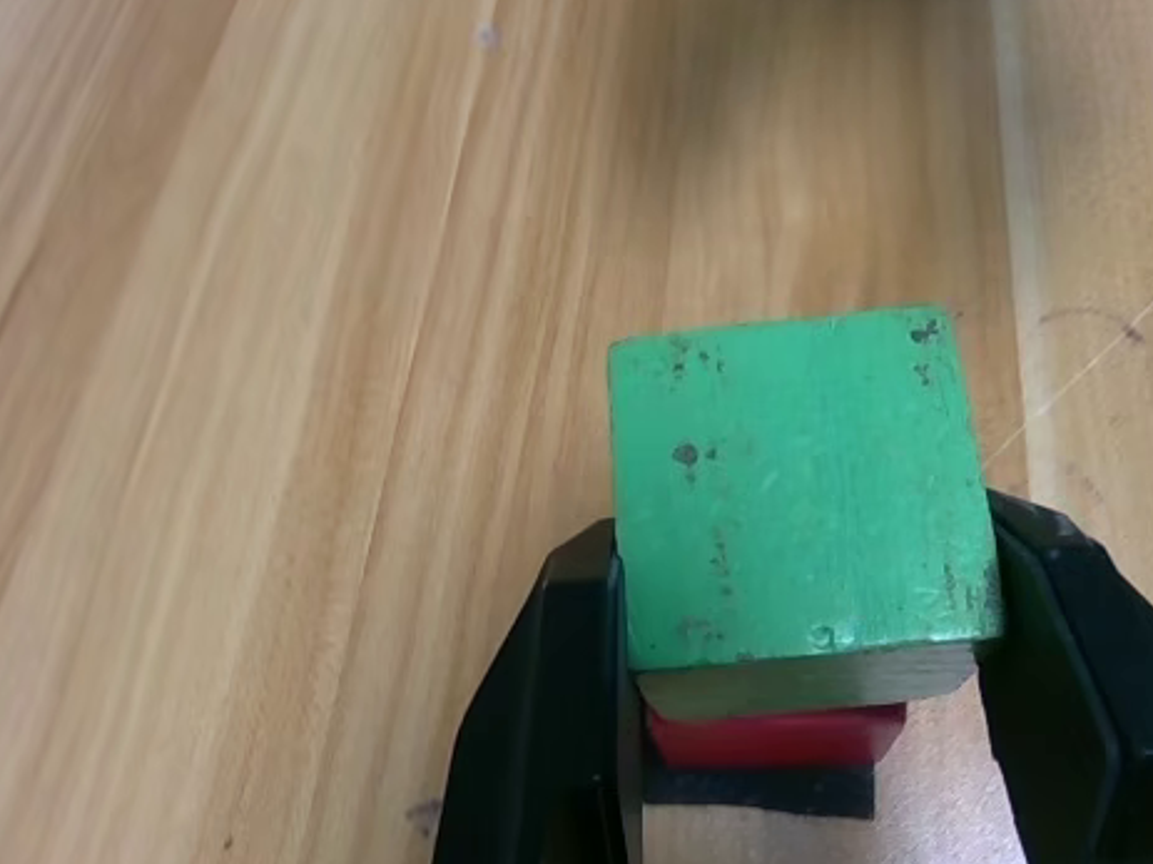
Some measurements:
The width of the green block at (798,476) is 4.2 cm.
